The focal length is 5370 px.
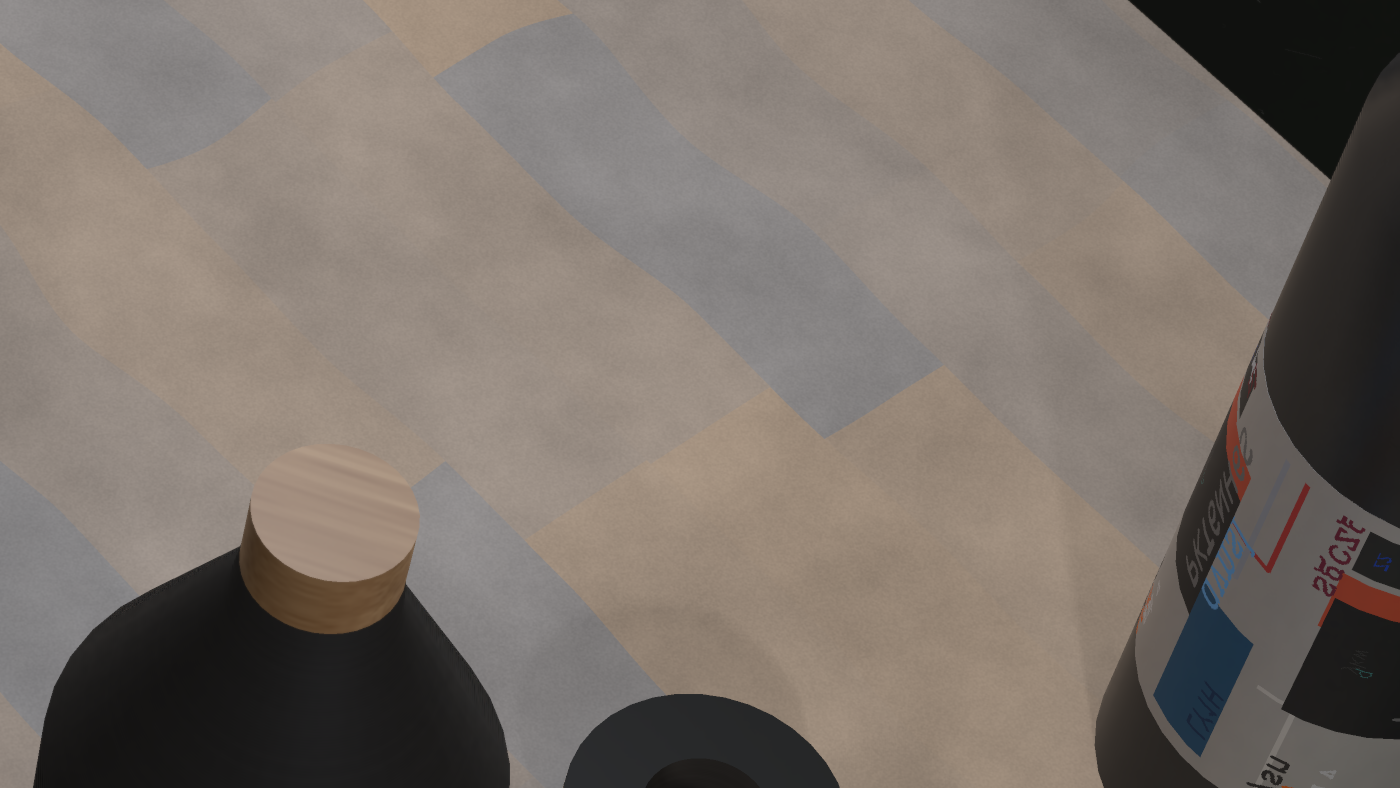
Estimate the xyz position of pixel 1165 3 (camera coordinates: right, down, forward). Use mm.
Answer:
(208, -175, 2404)

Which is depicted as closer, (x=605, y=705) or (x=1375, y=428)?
(x=1375, y=428)

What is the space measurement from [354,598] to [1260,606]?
1.151 ft

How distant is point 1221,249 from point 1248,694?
8.52 inches

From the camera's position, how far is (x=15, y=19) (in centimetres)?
140.9

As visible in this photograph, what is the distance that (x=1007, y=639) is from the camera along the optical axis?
134.7cm

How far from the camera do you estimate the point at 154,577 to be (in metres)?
1.309

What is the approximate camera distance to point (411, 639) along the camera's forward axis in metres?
0.967

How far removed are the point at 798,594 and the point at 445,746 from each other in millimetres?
370

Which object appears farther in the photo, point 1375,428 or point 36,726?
point 36,726

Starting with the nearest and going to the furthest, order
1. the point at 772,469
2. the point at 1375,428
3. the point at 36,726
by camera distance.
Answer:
the point at 1375,428
the point at 36,726
the point at 772,469

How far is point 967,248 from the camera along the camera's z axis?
4.672 feet

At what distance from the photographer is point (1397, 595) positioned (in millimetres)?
1208

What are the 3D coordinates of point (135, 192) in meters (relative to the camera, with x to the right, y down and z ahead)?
(-0.145, -0.052, 1.382)

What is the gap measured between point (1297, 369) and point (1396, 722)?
0.103m

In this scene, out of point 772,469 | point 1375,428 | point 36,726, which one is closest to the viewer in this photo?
point 1375,428

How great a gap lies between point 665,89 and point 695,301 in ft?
0.237

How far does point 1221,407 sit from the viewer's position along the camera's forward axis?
1407mm

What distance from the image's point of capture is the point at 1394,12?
95.59 inches

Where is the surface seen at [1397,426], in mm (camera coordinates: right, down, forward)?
(152, 7, 1170)

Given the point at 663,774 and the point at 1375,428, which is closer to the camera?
the point at 1375,428

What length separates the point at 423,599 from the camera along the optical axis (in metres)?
1.321

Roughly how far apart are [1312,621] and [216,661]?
1.145 ft
